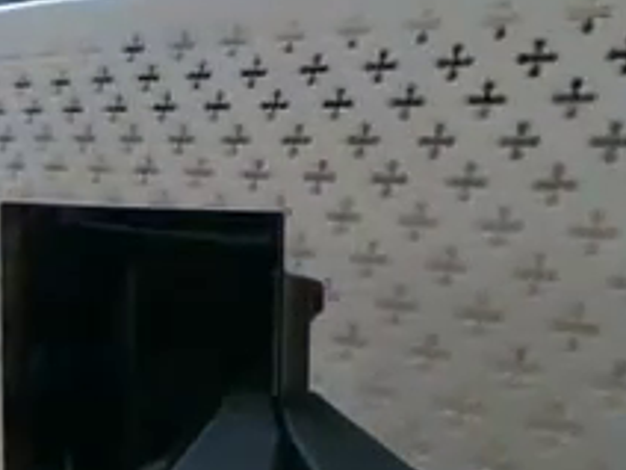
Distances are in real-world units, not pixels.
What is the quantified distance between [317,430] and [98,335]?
39mm

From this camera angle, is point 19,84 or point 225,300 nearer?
point 225,300

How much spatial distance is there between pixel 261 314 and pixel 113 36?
0.133 metres

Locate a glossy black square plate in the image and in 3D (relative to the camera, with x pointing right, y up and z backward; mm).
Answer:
(137,400), at (-23, -21, -119)

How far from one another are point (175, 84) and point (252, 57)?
0.021 metres

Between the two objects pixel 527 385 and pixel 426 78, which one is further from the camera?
pixel 426 78

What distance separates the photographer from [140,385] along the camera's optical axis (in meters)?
0.119

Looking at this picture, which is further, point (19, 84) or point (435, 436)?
point (19, 84)

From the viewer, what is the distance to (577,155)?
15.8 cm

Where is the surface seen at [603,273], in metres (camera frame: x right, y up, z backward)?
(0.043, -0.006, -0.150)

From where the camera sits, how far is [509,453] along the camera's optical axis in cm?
14.8

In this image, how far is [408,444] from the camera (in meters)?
0.157

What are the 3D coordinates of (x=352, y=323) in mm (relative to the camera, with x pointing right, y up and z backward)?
(6, -16, -170)

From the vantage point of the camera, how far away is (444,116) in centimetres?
17.4

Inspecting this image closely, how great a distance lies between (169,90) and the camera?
21.3 centimetres

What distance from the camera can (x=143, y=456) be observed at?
120 millimetres

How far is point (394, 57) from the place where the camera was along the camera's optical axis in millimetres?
183

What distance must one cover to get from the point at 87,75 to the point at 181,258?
0.127 meters
